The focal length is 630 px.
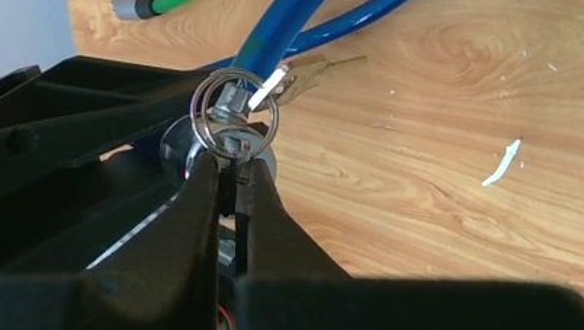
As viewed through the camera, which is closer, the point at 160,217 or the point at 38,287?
the point at 38,287

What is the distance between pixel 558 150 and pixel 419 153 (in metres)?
0.081

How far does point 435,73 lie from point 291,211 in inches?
6.86

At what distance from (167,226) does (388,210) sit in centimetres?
29.1

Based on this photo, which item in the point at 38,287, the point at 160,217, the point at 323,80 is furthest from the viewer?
the point at 323,80

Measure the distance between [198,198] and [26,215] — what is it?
0.125 m

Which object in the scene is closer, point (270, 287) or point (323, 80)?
point (270, 287)

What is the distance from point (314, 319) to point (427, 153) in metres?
0.319

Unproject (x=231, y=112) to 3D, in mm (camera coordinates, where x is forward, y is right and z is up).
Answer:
(169, -17, 14)

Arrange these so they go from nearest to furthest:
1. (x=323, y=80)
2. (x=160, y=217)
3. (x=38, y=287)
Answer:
(x=38, y=287)
(x=160, y=217)
(x=323, y=80)

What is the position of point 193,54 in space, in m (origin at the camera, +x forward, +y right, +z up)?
(0.504, -0.081, 0.091)

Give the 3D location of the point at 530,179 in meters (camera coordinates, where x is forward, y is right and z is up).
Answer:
(0.299, 0.111, -0.006)

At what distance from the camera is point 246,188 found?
0.121 m

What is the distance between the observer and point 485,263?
0.336 m

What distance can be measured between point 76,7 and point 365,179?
445mm

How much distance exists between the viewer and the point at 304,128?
1.378 ft

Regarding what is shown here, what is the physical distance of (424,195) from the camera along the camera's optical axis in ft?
1.162

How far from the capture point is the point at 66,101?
0.725 feet

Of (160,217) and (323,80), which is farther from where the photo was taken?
(323,80)

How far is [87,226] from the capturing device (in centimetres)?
20.6

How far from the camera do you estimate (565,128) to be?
27.9 centimetres

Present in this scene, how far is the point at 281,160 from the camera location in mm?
450

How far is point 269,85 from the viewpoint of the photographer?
0.569ft
